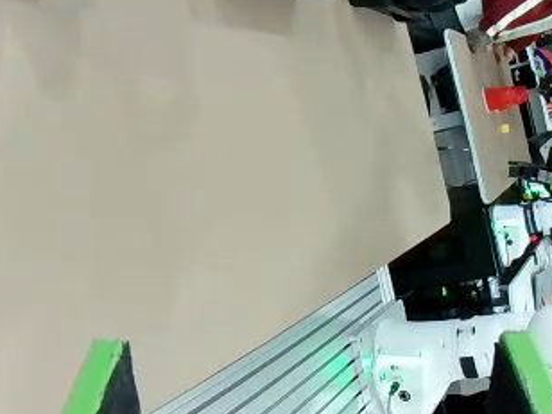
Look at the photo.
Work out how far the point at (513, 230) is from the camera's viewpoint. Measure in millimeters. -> 2141 mm
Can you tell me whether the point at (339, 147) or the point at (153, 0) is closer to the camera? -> the point at (153, 0)
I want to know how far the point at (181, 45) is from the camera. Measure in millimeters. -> 614 mm
